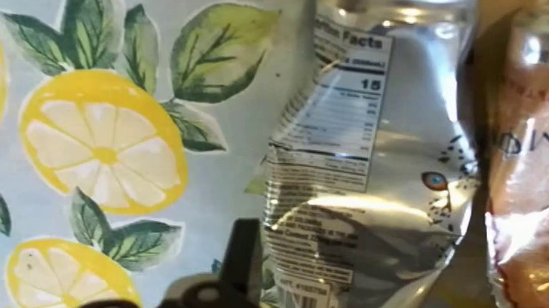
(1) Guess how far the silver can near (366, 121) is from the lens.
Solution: 198 millimetres
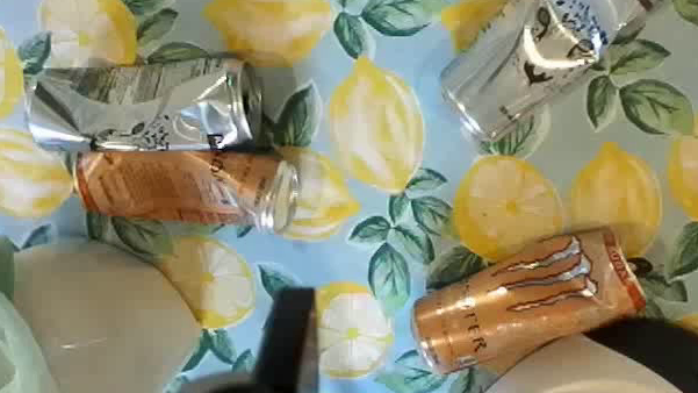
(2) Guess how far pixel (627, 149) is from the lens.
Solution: 561 millimetres
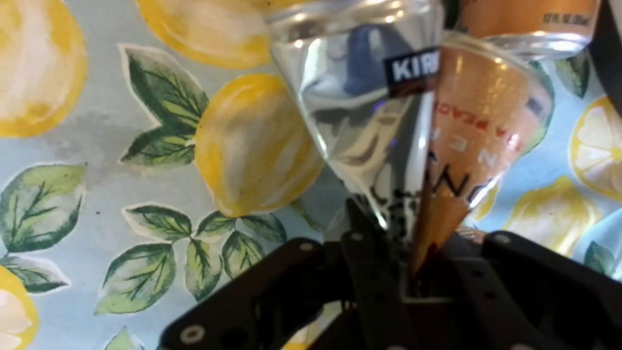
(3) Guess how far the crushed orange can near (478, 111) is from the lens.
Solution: 118 millimetres
